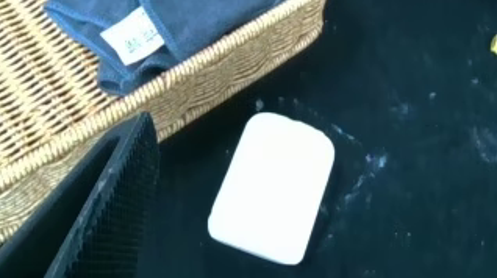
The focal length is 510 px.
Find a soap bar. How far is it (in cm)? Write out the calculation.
Pixel: (266, 210)
Endpoints: (250, 253), (295, 120)
Apparent span = √((295 - 250)² + (253 - 120)²) = 140 px
Actual span ≈ 8.6 cm
Distance from the camera = focal length · actual span / apparent span = 510 · 8.6 / 140 = 31.3 cm
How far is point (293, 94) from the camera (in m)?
0.35
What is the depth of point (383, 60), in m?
0.37
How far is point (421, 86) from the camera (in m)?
0.37
